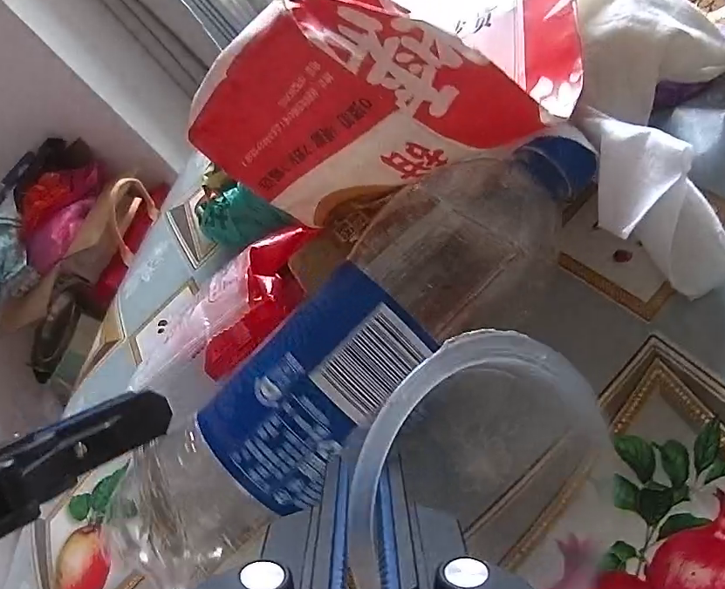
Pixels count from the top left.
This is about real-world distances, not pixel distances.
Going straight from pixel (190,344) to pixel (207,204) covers 13.8cm.
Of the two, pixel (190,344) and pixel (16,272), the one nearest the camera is pixel (190,344).
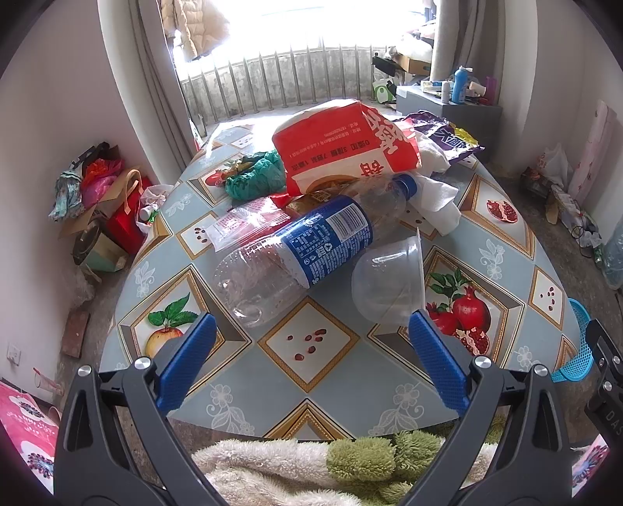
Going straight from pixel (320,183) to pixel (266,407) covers 23.1cm.
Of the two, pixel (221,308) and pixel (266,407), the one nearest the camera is pixel (266,407).
